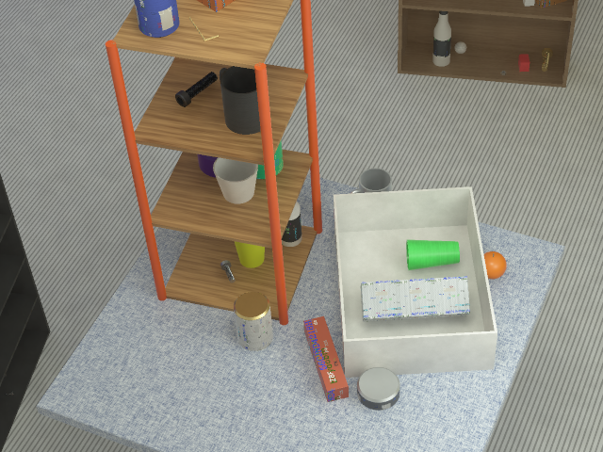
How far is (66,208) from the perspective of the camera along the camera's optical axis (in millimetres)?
4031

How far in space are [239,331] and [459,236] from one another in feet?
1.823

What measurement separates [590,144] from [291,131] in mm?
992

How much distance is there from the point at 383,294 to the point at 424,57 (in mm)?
2038

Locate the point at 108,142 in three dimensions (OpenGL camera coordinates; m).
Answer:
(-0.652, 0.282, -4.233)

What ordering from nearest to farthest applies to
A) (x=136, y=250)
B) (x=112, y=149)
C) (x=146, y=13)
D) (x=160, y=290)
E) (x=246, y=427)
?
(x=146, y=13)
(x=246, y=427)
(x=160, y=290)
(x=136, y=250)
(x=112, y=149)

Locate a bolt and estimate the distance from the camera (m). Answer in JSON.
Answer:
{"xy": [195, 89], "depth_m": 2.403}

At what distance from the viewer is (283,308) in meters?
2.582

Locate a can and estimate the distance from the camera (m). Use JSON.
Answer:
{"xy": [378, 388], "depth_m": 2.461}

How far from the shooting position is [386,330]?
2.598 meters

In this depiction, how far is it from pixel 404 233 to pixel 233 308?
0.427m

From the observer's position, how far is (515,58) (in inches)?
173.56

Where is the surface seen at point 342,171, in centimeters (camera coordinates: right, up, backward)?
(13.4, 17.7, -408.5)

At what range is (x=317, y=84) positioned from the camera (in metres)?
4.386

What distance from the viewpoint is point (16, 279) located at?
11.120 feet

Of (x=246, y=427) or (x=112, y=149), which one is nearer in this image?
(x=246, y=427)

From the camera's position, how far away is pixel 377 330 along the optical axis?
259.8 centimetres

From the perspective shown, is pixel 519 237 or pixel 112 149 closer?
pixel 519 237

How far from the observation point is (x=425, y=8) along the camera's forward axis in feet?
13.699
